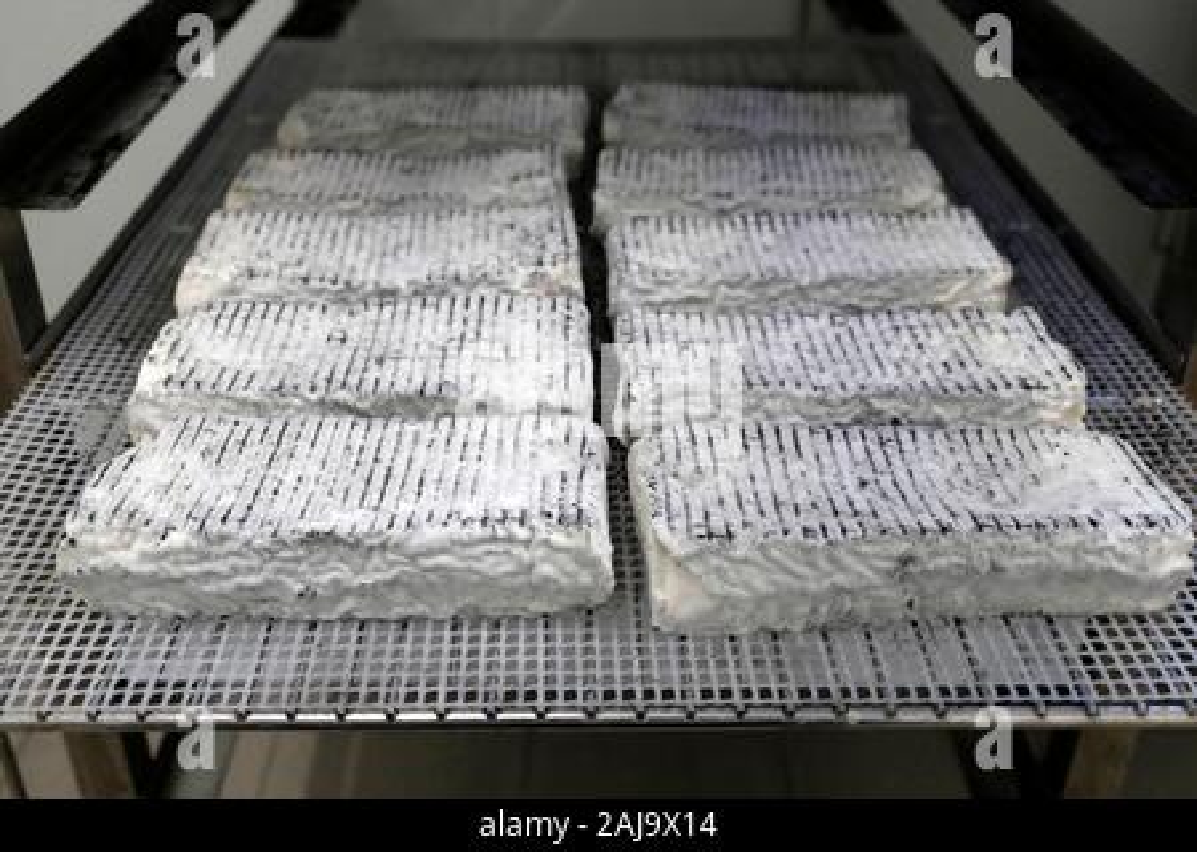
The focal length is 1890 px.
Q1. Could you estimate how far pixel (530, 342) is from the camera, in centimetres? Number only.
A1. 87.3

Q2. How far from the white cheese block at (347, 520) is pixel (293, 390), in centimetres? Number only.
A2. 11.2

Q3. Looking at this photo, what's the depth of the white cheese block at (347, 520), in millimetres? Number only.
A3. 747

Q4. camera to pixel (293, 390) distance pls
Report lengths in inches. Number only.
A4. 33.0

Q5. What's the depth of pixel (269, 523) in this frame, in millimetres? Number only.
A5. 745

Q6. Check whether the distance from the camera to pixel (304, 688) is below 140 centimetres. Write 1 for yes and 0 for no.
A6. 1

